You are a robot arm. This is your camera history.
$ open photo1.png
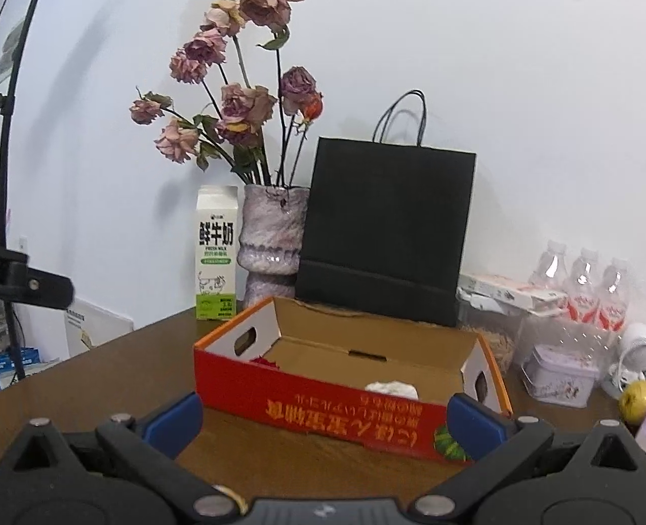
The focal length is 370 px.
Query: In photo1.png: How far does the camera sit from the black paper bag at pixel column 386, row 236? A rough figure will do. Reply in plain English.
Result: Around 56 cm.
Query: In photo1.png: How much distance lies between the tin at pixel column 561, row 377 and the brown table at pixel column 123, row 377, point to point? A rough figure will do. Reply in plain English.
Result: 61 cm or so.
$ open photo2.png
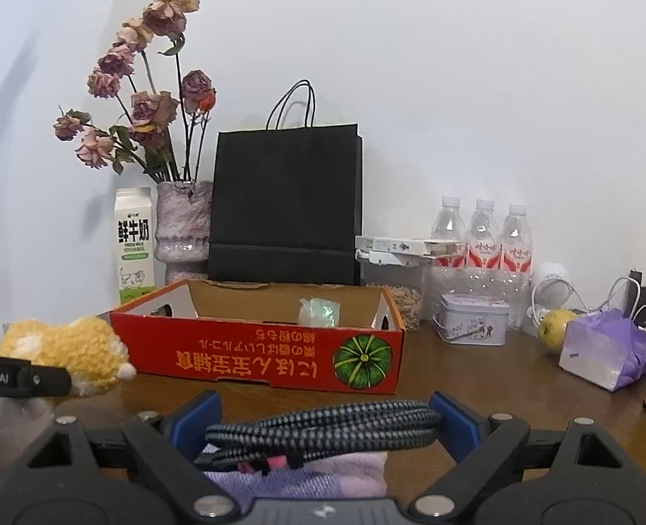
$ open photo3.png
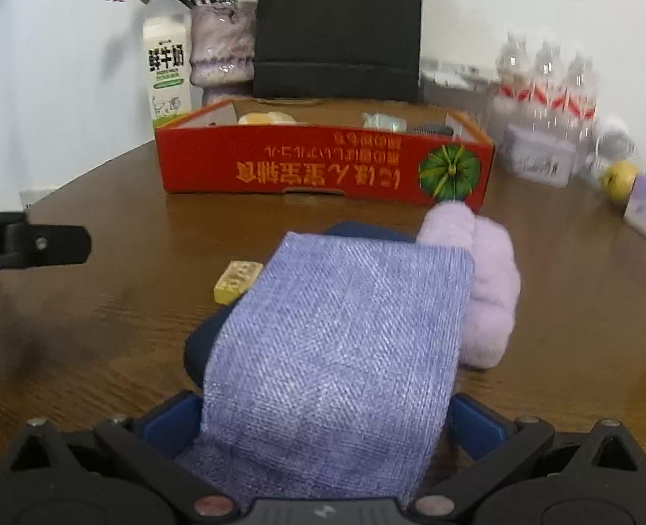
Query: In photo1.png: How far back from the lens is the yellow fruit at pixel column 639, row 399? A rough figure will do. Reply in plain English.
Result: I'd say 36 cm.
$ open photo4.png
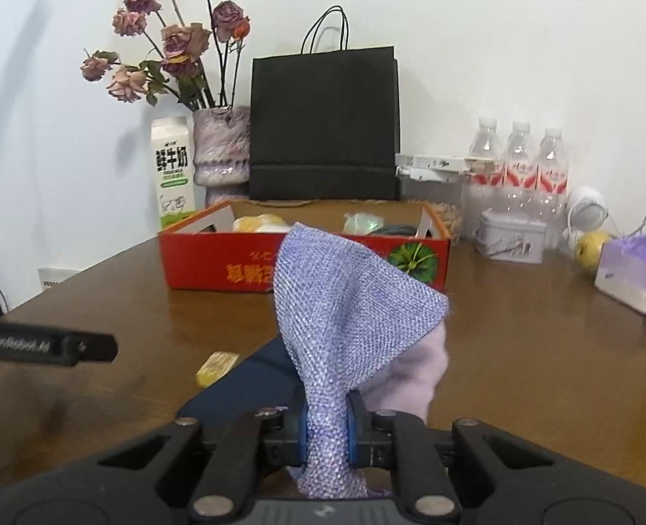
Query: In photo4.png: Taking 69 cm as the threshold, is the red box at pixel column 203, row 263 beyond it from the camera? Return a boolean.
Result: false
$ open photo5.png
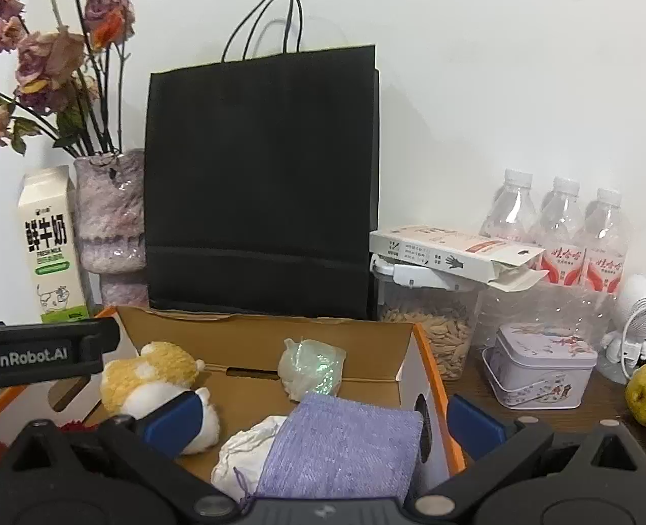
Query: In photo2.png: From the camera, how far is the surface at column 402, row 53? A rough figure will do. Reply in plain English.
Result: 64 cm or so.
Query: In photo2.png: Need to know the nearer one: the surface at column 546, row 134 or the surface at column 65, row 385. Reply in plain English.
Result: The surface at column 65, row 385, I think.
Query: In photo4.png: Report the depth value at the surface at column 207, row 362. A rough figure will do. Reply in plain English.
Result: Around 27 cm.
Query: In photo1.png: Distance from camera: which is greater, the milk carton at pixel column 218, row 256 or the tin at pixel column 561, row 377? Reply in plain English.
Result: The milk carton is farther.
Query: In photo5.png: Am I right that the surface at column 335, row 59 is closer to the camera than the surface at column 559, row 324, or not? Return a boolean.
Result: true
